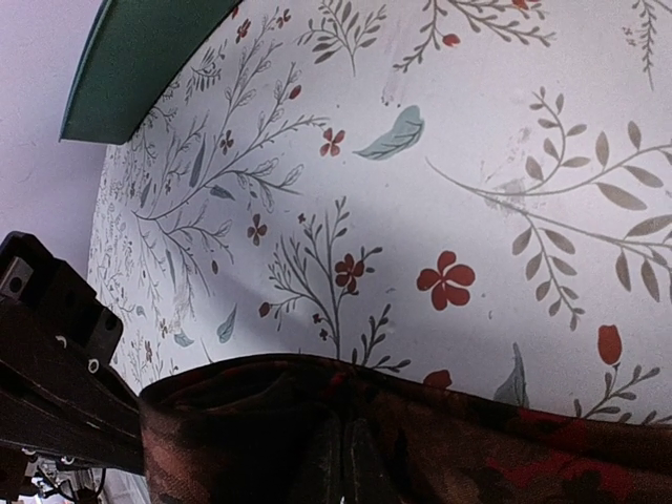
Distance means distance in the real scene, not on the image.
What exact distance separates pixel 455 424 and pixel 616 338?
47mm

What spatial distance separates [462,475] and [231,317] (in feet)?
0.423

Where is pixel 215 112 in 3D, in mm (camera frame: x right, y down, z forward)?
(-75, -84, 201)

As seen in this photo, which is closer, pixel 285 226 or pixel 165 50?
pixel 285 226

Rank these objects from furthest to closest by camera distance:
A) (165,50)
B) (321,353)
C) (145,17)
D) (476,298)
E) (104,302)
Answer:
1. (104,302)
2. (165,50)
3. (145,17)
4. (321,353)
5. (476,298)

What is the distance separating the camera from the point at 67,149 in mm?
455

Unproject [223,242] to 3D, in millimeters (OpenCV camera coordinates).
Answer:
(-60, -4, 180)

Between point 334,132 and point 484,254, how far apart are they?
73mm

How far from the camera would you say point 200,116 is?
0.218 metres

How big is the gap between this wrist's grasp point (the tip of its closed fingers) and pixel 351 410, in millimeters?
8

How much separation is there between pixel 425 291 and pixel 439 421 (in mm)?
37

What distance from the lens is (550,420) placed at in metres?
0.070

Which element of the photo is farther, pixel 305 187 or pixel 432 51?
pixel 305 187

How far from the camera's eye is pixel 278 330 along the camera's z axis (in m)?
0.145

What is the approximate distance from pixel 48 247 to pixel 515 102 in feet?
2.226

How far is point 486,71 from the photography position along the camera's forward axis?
9.1cm

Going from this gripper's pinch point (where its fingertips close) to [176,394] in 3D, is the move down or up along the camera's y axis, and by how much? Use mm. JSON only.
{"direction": "up", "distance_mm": 17}

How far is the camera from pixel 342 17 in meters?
0.133

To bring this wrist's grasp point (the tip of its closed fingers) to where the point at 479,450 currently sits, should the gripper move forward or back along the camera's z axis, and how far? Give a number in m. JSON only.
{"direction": "back", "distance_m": 0.017}

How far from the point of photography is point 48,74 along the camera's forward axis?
39.4 cm

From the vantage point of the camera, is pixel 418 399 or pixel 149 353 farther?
pixel 149 353

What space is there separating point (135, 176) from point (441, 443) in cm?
34.8

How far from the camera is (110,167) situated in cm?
42.4

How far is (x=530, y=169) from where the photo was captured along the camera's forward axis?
8.2 centimetres

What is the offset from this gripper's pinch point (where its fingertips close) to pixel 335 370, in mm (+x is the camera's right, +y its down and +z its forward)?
(-2, -13, 21)

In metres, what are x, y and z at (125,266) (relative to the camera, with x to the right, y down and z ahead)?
(-0.214, 0.016, 0.318)

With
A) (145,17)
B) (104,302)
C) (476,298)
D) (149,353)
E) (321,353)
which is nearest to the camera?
(476,298)
